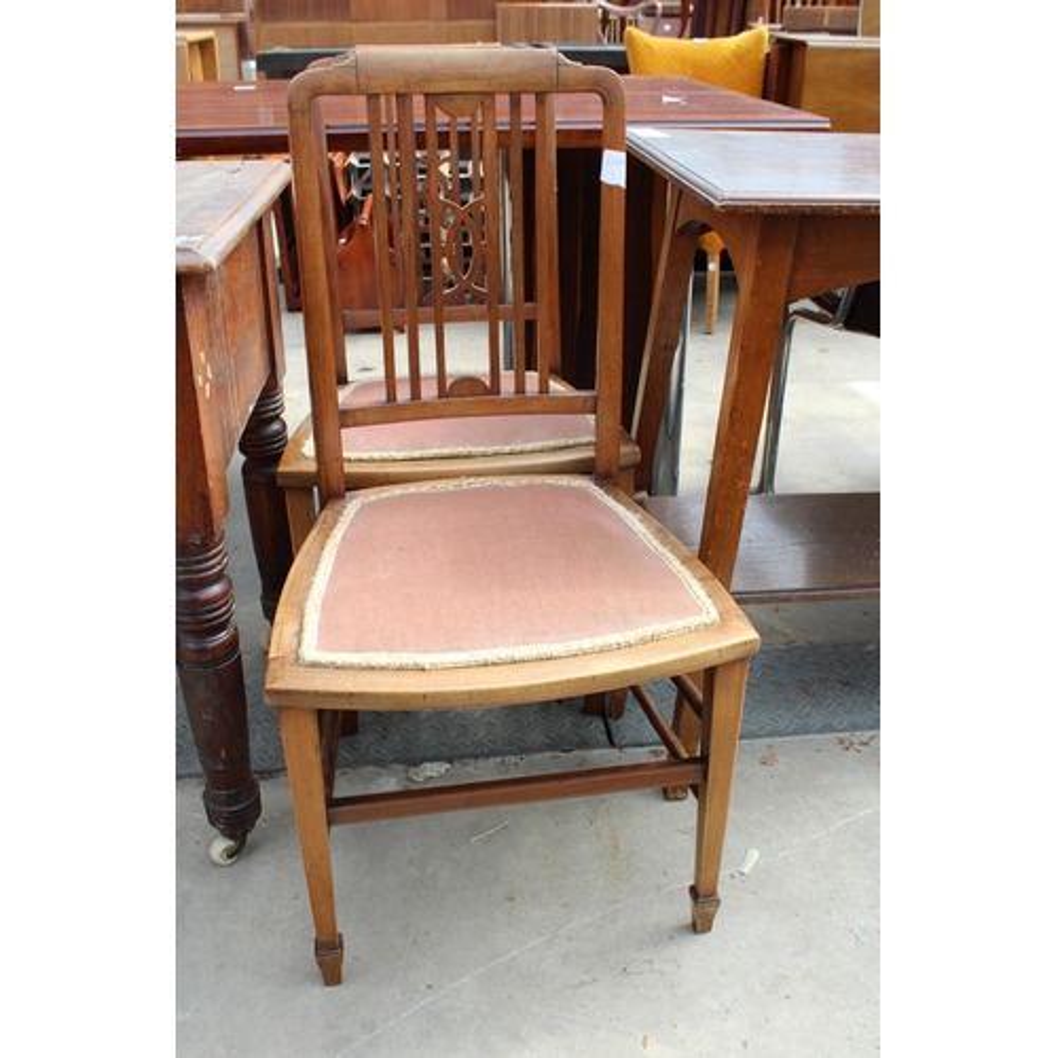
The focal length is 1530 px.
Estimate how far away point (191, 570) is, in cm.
169.6
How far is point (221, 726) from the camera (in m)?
1.786
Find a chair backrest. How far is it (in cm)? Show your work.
Pixel: (455, 238)
Opposite edges: (439, 47), (468, 415)
Size in the image = √((468 - 439)² + (415 - 47)²) = 369 px
Physical size ≈ 43.5 cm
Depth = focal length × physical size / size in the image = 1530 × 43.5 / 369 = 180.4 cm
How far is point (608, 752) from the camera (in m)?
2.081
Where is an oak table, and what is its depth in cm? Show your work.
Pixel: (208, 447)
Opposite edges: (221, 860), (233, 161)
Size in the image = √((233 - 221)² + (860 - 161)²) = 699 px
Physical size ≈ 80.7 cm
Depth = focal length × physical size / size in the image = 1530 × 80.7 / 699 = 176.6 cm
